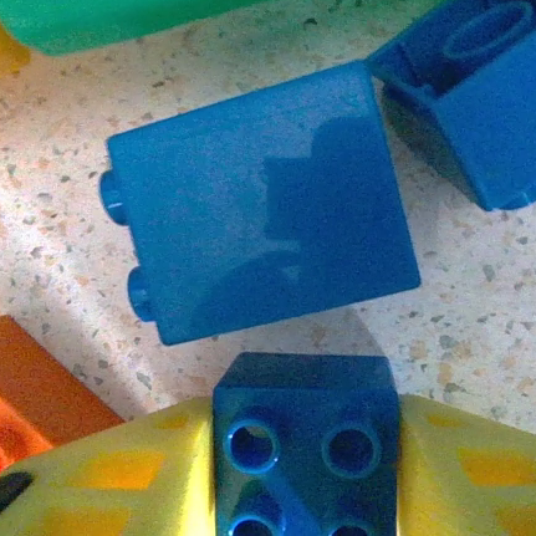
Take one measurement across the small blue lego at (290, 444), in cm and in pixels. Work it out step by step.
Physical size ~ 3.1 cm
Edges: (214, 444), (398, 444)
Size in the image = 398 - 214 = 184 px
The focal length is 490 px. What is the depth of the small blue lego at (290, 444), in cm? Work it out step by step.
Depth = focal length * physical size / size in the image = 490 * 3.1 / 184 = 8.3 cm
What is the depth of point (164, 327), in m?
0.070
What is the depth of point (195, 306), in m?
0.069
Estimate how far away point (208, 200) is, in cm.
6.7
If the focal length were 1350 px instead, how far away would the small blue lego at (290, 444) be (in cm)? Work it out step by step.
Depth = focal length * physical size / size in the image = 1350 * 3.1 / 184 = 22.7 cm
